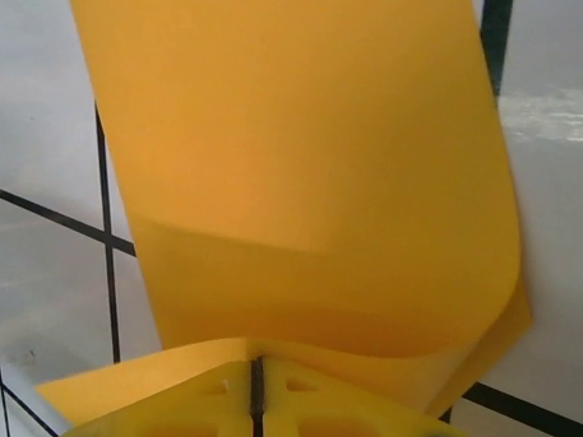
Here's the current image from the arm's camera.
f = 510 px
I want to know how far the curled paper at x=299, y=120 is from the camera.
About 3.7 in
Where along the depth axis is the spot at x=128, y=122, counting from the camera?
About 5.0 in
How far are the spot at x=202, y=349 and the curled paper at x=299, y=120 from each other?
About 2.1 in
